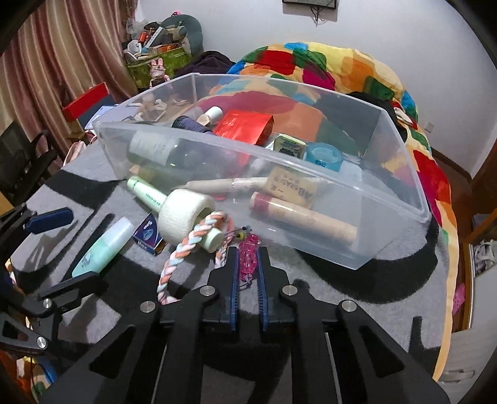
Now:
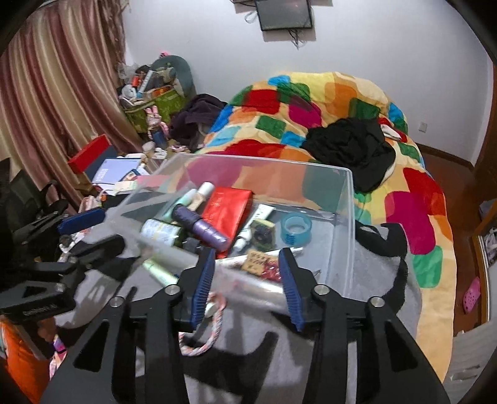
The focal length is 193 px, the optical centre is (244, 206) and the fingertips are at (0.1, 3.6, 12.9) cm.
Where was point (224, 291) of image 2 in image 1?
[238, 212]
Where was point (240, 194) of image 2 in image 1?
[259, 117]
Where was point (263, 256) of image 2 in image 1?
[291, 176]
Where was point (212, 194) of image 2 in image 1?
[224, 115]
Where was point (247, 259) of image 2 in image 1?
[270, 178]
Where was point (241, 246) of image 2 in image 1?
[259, 167]
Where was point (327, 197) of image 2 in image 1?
[356, 137]
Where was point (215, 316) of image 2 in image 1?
[220, 251]
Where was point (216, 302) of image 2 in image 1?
[223, 230]
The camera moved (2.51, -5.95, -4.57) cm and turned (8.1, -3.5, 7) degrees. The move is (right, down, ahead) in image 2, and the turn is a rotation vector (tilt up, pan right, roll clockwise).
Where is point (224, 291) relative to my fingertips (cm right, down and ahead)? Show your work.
Match in image 1: (238, 212)
Lens distortion: too large to triangulate
Depth by eye ~ 17.5 cm
Right of the camera ~ -1.9 cm
Down from the camera ~ 8.3 cm
From the fingertips = (right, down, depth) - fingertips = (-1.9, 8.3, 17.5) - (0.1, 3.6, 12.9) = (-2.0, 4.7, 4.6) cm
Would closing now pinch that exact spot? no
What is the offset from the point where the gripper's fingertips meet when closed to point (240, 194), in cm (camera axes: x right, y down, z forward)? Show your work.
Match in image 1: (259, 117)
Lens distortion: too large to triangulate
Depth by eye ~ 26.3 cm
Right of the camera = (x - centre x) * depth / focal length = (240 - 244) * 26.3 / 193 = -0.5 cm
Down from the camera = (y - centre y) * depth / focal length = (194 - 206) * 26.3 / 193 = -1.6 cm
From the fingertips = (right, down, depth) - fingertips = (-0.5, -1.6, 26.3) - (0.1, 3.6, 12.9) = (-0.6, -5.2, 13.4) cm
Would closing now pinch that exact spot? no
